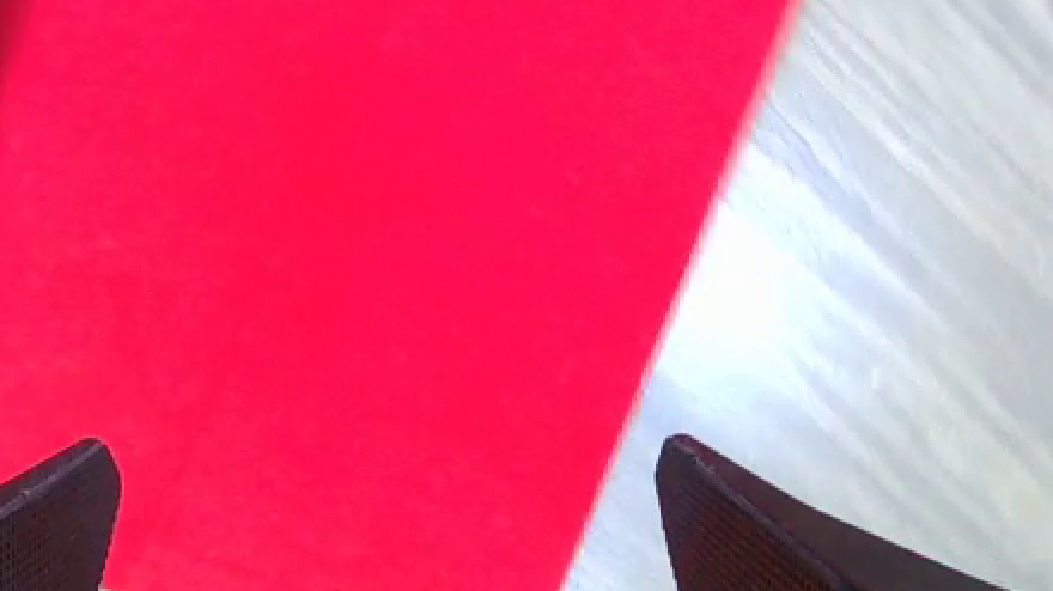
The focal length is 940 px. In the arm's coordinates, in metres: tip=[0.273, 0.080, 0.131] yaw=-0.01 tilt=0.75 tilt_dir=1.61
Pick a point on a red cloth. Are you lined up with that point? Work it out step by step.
Red cloth: at (254, 120)
Where the gripper would land if lowered straight down: (417, 354)
Gap right in the picture ≈ -0.044 m
Gap up in the picture ≈ 0.066 m
Picture right, in the arm's axes = (cos(yaw), sin(yaw)) = (cos(-0.01), sin(-0.01)) = (1.000, -0.010)
Picture up, in the arm's axes = (-sin(yaw), cos(yaw)) = (0.010, 1.000)
Move = gap right * picture right + gap up * picture up = -0.044 * (1.000, -0.010) + 0.066 * (0.010, 1.000) = (-0.043, 0.066) m
New position = tip + move = (0.273, 0.080) + (-0.043, 0.066) = (0.230, 0.146) m
Distance to move = sqrt((-0.043)^2 + 0.066^2) = 0.079 m
Lined up (within 0.02 m)? 0.079 >= 0.02, so no
